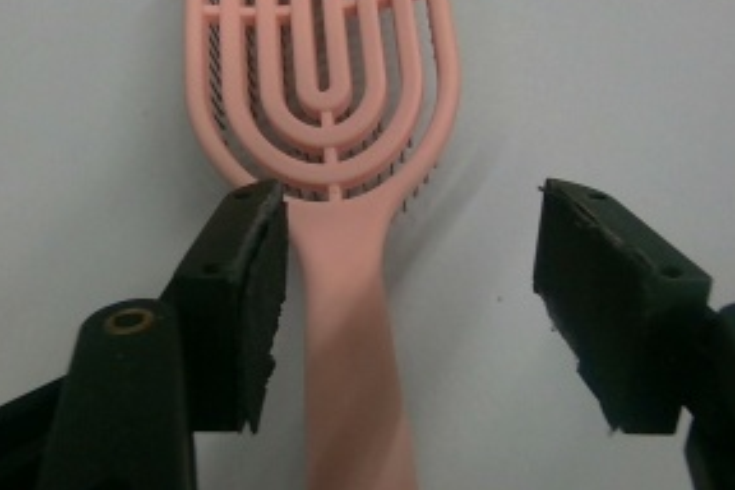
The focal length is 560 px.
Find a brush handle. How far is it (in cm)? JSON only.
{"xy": [356, 417], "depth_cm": 12.4}
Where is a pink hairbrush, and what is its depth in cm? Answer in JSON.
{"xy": [322, 72], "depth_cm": 15.5}
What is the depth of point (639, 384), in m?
0.072
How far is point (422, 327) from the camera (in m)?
0.164
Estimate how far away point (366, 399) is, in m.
0.125
